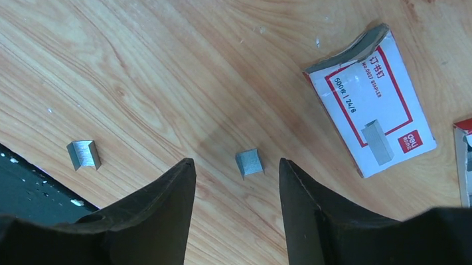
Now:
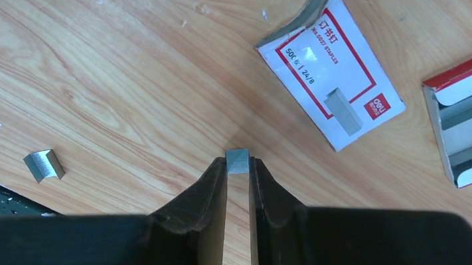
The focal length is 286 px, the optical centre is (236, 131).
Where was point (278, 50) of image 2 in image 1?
[327, 77]
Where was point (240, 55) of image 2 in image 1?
[288, 76]
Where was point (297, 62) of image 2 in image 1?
[343, 91]
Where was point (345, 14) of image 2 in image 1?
[395, 54]
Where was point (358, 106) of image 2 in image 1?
[392, 138]
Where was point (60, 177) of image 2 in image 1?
[97, 167]
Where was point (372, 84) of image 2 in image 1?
[409, 120]
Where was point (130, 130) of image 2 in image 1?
[171, 132]
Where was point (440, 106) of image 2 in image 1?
[469, 149]
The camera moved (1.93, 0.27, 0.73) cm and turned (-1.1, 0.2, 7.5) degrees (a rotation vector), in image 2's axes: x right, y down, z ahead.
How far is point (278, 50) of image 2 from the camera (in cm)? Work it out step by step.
Same point in image 1: (327, 77)
Lens distortion: small
With the camera's turn undone = (327, 77) rotated by (1.1, -0.2, -7.5) degrees = (318, 60)
Disparity in x = 318 - 278 = 40 px
Pixels from centre = 318 - 236 = 82 px
Depth = (focal length * move right - pixels from centre * move ahead) / disparity = (286 * 1.93 - 82 * 0.73) / 40 = (551.98 - 59.86) / 40 = 492.12 / 40 = 12.3 cm
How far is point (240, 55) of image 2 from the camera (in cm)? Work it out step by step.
Same point in image 1: (288, 76)
Lens distortion: small
With the camera's turn undone = (288, 76) rotated by (1.1, -0.2, -7.5) degrees = (279, 64)
Disparity in x = 279 - 240 = 39 px
Pixels from centre = 279 - 236 = 43 px
Depth = (focal length * move right - pixels from centre * move ahead) / disparity = (286 * 1.93 - 43 * 0.73) / 39 = (551.98 - 31.39) / 39 = 520.59 / 39 = 13.3 cm
